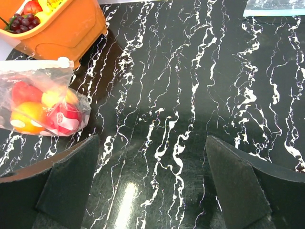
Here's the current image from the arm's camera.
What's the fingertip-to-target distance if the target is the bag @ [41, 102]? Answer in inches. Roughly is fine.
Approximately 12 inches
